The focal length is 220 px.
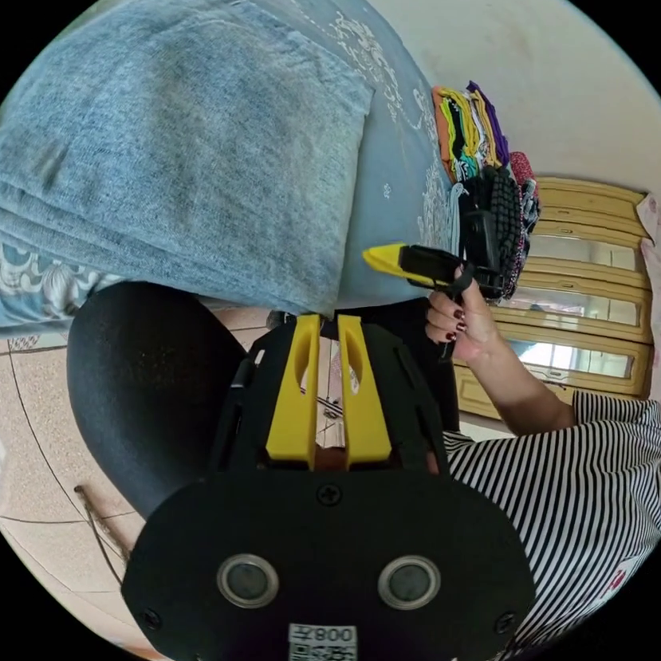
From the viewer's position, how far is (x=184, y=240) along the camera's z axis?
0.335ft

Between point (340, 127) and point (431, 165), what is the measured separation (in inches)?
21.74

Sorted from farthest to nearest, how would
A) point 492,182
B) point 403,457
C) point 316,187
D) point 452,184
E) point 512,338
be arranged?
point 512,338, point 452,184, point 492,182, point 316,187, point 403,457

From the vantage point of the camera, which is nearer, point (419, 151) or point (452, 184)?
point (419, 151)

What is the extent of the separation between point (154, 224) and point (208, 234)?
0.109 feet

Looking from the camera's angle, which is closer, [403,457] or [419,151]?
[403,457]

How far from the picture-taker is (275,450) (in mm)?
63

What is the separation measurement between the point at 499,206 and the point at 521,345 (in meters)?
1.328

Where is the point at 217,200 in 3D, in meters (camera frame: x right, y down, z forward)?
(-0.068, -0.078, 0.111)

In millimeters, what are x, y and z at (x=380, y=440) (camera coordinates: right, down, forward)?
(16, 35, 66)

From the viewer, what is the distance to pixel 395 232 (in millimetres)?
373

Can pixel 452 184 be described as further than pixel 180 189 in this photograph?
Yes

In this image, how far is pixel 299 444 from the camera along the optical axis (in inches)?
2.54

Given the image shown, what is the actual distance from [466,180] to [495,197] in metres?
0.176

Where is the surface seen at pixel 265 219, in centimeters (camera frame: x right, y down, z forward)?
(-4.6, -7.8, 14.3)

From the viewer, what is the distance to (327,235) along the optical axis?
194 mm

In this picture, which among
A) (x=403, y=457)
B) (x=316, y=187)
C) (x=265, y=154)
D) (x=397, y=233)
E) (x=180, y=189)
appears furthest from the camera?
(x=397, y=233)

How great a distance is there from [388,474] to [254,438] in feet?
0.139

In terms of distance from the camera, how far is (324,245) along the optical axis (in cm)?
19.4

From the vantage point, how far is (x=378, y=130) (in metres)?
0.302

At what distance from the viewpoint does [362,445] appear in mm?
65

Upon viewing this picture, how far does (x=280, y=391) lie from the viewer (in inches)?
3.17

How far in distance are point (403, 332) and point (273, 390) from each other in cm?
44.3
